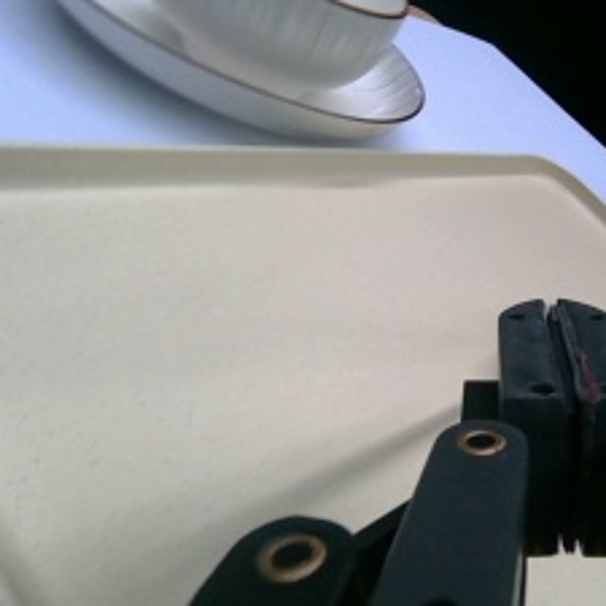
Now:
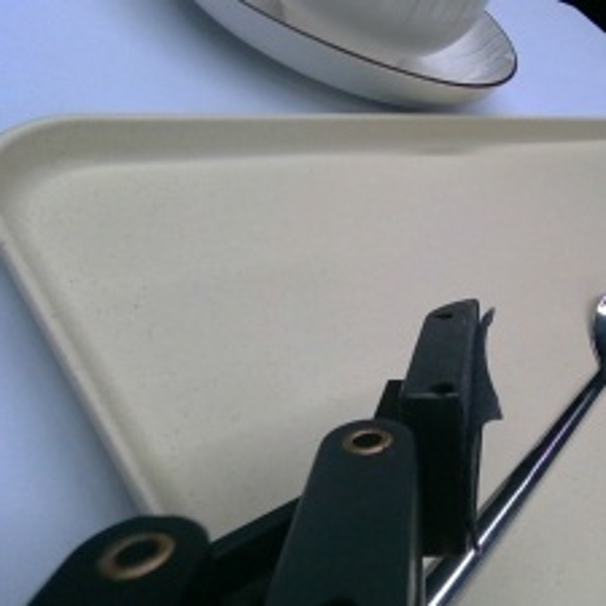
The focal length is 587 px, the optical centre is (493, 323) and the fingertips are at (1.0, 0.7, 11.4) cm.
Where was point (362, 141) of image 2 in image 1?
[258, 173]
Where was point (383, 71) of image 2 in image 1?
[283, 105]
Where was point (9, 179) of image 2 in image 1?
out of view
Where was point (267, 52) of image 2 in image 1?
[163, 82]
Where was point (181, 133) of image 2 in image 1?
[54, 162]
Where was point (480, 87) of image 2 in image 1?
[385, 122]
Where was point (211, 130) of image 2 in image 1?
[89, 160]
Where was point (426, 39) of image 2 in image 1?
[329, 74]
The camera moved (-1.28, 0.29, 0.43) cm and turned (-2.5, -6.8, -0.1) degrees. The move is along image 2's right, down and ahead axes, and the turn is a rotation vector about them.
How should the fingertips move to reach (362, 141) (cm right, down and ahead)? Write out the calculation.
Match in image 1: (258, 173)
Lens distortion: small
With the camera's turn undone = (258, 173) rotated by (2.5, 6.8, 0.1) degrees = (334, 151)
Shift in x = 334 - 362 = -28 px
Pixels from centre = 334 - 493 = -159 px
Depth = (focal length * move right - pixels from centre * move ahead) / shift = (587 * (-1.28) - (-159) * 0.43) / (-28) = (-751.36 - (-68.37)) / (-28) = -682.99 / (-28) = 24.4 cm
Right of the camera = (x - centre x) * depth / focal length = (362 - 493) * 24.4 / 587 = -5.4 cm
Down from the camera = (y - centre y) * depth / focal length = (141 - 323) * 24.4 / 587 = -7.6 cm
Offset = (right, down, depth) - fingertips = (-5.4, -7.6, 24.4) - (1.0, 0.7, 11.4) = (-6.4, -8.3, 13.0) cm
Is that point where the fingertips would close? no
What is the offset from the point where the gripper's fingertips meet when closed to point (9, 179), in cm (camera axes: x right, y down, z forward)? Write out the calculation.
Match in image 1: out of view, so can't triangulate
Estimated depth ~ 14.6 cm
Right of the camera ~ -12.2 cm
Down from the camera ~ -3.6 cm
Offset = (right, down, depth) - fingertips = (-12.2, -3.6, 14.6) - (1.0, 0.7, 11.4) = (-13.2, -4.3, 3.2) cm
Is that point where the fingertips would close? no
